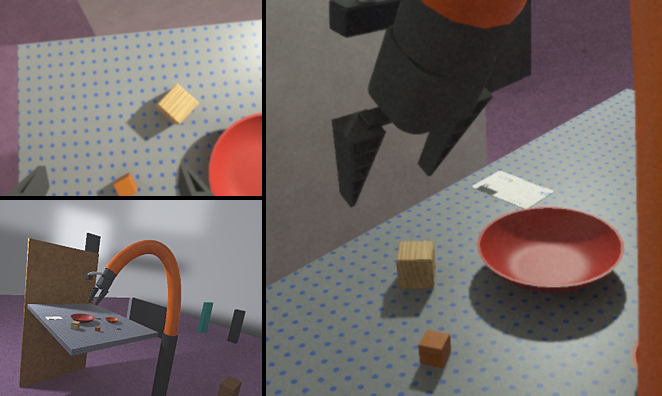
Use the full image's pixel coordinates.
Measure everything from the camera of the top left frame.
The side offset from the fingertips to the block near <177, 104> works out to 6.6 cm to the right.
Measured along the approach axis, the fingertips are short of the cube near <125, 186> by 9.3 cm.
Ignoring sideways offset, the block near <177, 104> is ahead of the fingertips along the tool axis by 12.4 cm.
